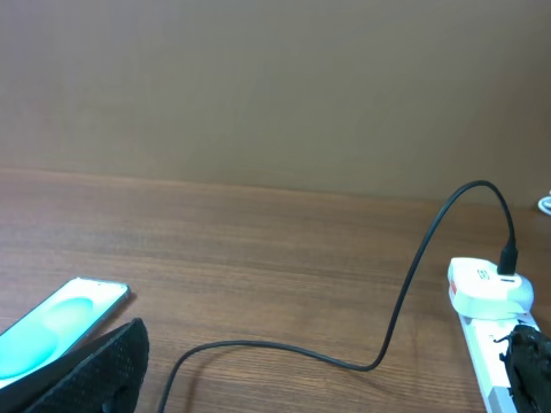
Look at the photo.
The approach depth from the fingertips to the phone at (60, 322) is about 18.4 centimetres.
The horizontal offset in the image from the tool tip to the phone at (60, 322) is 24.2 centimetres left.
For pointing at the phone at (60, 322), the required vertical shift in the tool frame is down.
